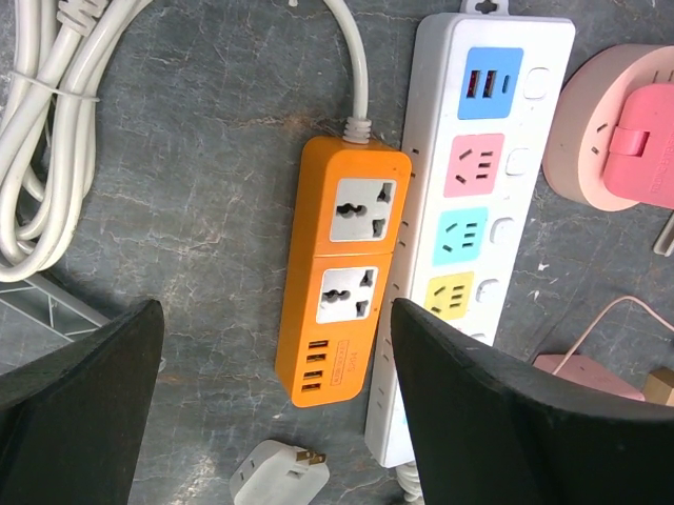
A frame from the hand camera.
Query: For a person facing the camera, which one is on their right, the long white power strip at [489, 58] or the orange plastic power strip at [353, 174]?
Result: The orange plastic power strip.
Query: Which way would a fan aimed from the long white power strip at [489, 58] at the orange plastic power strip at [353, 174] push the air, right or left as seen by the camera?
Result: Left.
